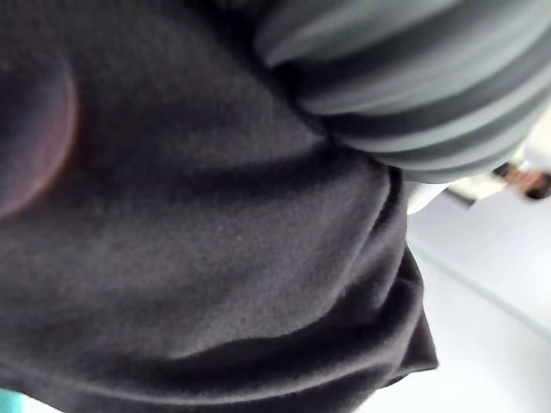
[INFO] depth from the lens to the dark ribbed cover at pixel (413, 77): 68 mm
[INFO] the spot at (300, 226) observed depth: 76 mm
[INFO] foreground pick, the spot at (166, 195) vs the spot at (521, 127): The spot at (166, 195)
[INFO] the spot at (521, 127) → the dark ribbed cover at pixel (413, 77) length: 52 mm
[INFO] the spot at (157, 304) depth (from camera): 64 mm
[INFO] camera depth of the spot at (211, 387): 70 mm
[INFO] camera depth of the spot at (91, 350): 59 mm
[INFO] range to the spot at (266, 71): 64 mm
